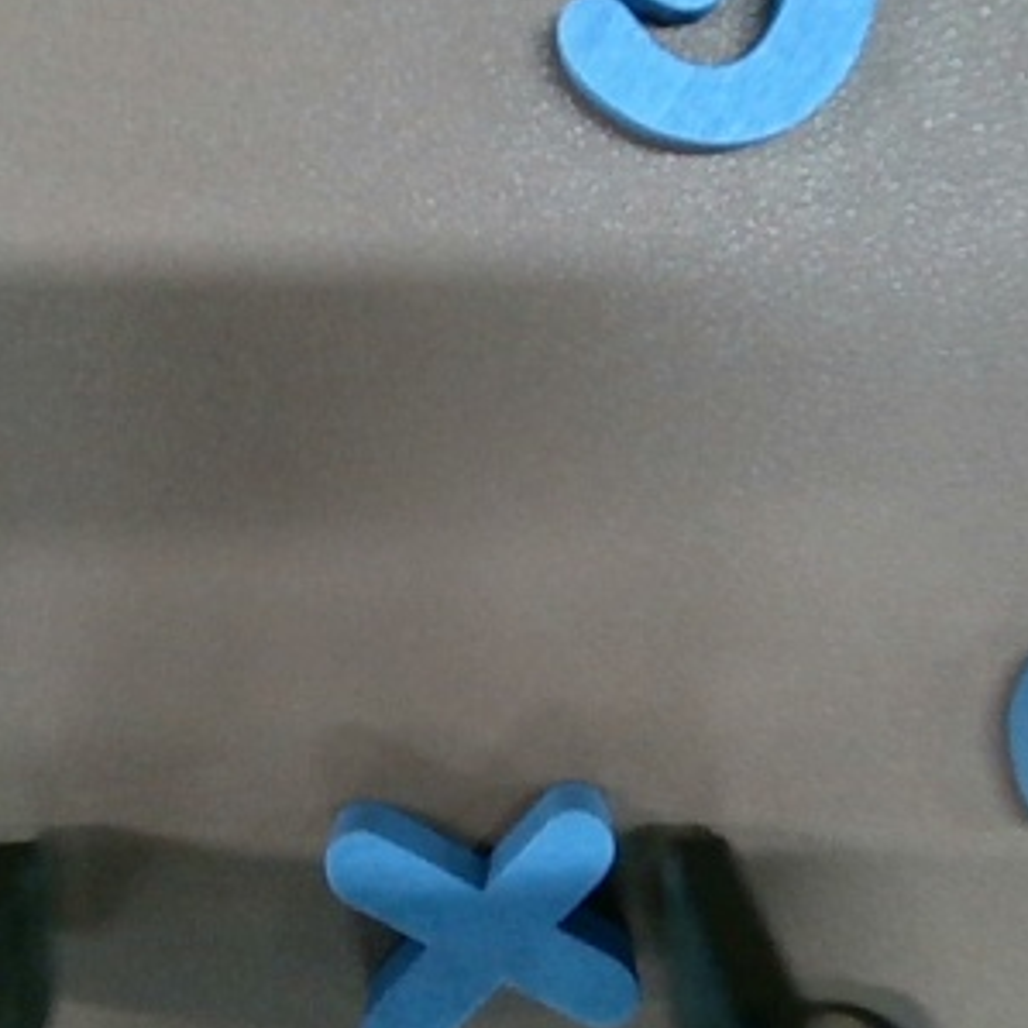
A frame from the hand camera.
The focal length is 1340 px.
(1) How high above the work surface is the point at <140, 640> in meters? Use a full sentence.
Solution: The point at <140, 640> is 0.000 metres above the work surface.
